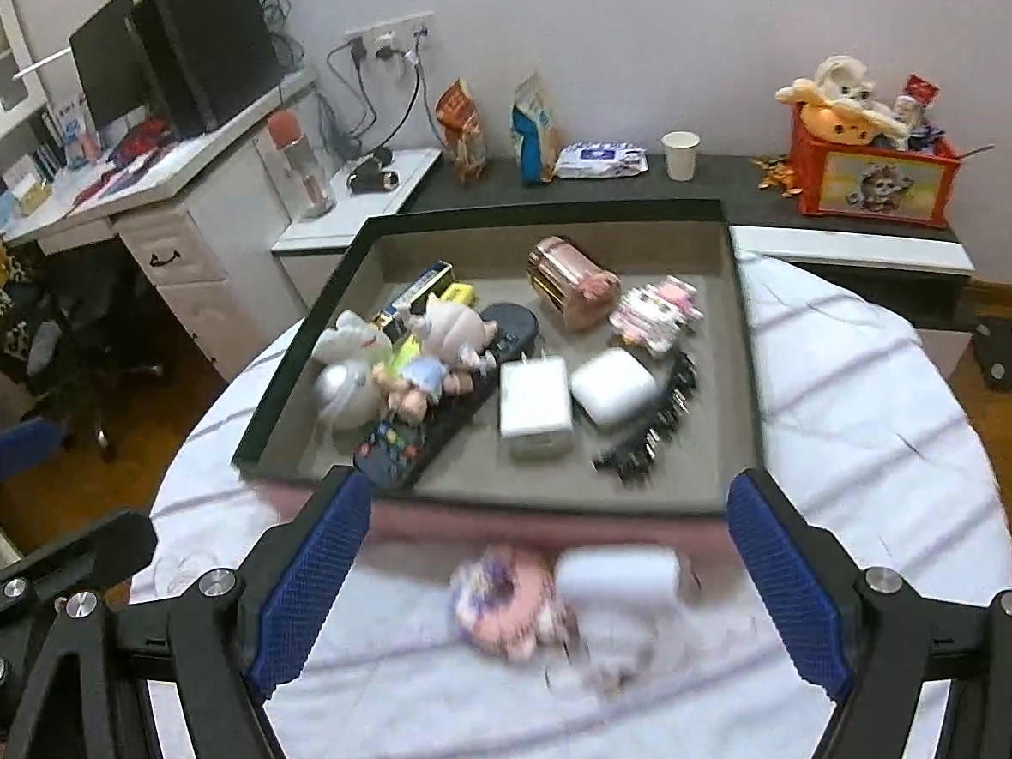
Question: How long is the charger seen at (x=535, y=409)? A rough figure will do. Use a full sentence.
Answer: Lengthwise, the charger seen at (x=535, y=409) comes in at around 6 cm.

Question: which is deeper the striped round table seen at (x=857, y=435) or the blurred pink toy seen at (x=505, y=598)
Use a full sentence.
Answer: Between the striped round table seen at (x=857, y=435) and the blurred pink toy seen at (x=505, y=598), the one lying at greater depth is the striped round table.

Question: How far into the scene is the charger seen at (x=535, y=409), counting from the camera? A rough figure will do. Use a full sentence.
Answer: The estimated depth of the charger seen at (x=535, y=409) from the camera is 29 cm.

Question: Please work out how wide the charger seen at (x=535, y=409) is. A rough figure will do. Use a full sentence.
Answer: The width of the charger seen at (x=535, y=409) is 4 cm.

